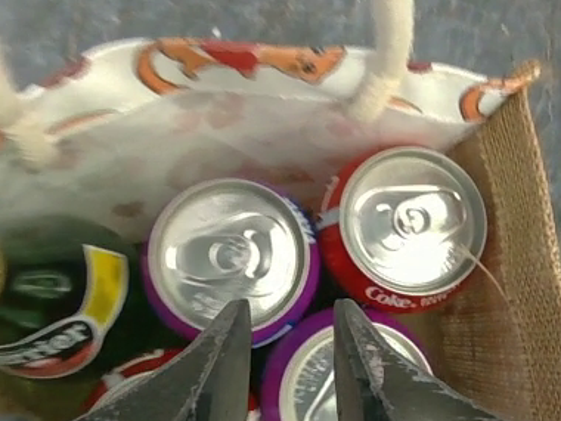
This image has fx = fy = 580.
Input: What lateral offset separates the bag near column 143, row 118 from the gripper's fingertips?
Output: left by 52 millimeters
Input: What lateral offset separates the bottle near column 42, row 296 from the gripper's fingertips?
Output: left by 73 millimeters
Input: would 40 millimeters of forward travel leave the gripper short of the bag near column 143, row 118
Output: yes
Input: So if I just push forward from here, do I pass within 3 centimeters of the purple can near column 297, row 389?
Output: no
